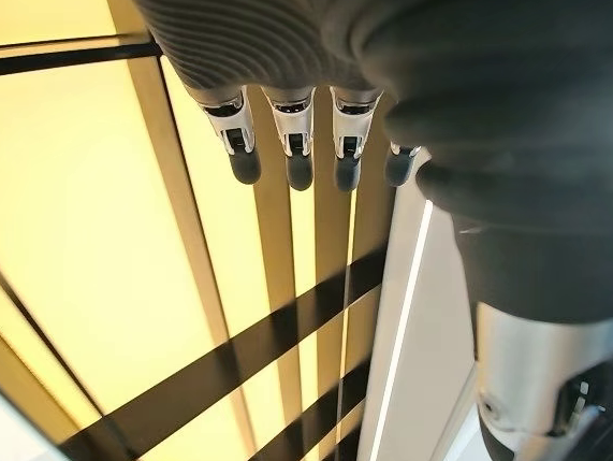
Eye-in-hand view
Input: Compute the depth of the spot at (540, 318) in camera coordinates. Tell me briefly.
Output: The spot at (540, 318) is at a depth of 70 mm.
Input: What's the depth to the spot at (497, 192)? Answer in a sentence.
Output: The range from the camera to the spot at (497, 192) is 63 mm.
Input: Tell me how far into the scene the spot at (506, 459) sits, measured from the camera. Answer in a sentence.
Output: The camera sees the spot at (506, 459) at a depth of 99 mm.
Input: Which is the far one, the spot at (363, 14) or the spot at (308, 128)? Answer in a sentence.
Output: Ranking the spot at (363, 14) and the spot at (308, 128) by depth, the farther comes out as the spot at (308, 128).
